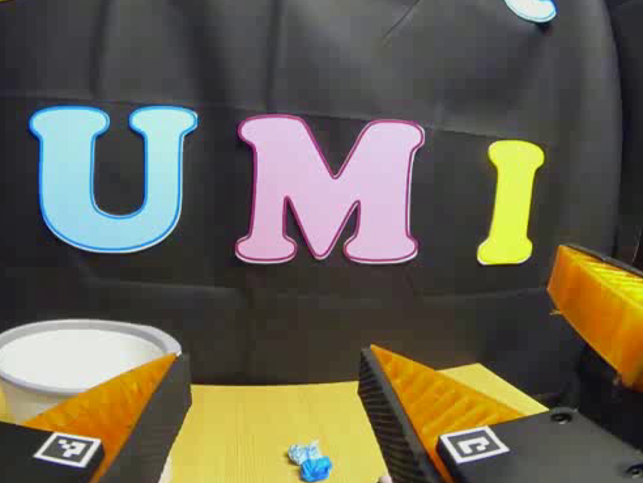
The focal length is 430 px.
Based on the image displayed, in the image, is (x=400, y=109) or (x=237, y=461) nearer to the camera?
(x=237, y=461)

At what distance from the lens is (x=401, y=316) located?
84.2cm

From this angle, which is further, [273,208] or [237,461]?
[273,208]

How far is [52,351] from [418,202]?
70.2 centimetres

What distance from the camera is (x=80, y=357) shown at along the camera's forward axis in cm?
49.1

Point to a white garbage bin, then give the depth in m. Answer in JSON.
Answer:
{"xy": [75, 363], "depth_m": 0.484}

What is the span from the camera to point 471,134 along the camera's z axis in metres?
0.819

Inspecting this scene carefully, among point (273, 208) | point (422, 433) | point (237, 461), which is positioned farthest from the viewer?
point (273, 208)

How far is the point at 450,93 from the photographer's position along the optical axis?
79.8 centimetres

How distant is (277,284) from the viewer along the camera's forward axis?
2.571ft

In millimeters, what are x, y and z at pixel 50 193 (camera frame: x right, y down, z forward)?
(-508, -88, 662)

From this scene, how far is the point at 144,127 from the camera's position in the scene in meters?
0.683

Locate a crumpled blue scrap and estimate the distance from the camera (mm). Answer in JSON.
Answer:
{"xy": [311, 466], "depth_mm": 521}

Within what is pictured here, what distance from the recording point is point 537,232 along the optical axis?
0.886 m

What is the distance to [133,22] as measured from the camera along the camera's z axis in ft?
2.108

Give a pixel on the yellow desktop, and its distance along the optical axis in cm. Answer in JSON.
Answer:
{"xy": [241, 448], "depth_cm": 58.8}

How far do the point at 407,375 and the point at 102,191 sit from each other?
715 mm

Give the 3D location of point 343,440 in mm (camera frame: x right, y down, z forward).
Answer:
(46, 379, 628)

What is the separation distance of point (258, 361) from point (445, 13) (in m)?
0.932

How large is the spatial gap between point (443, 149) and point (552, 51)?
1.527 feet
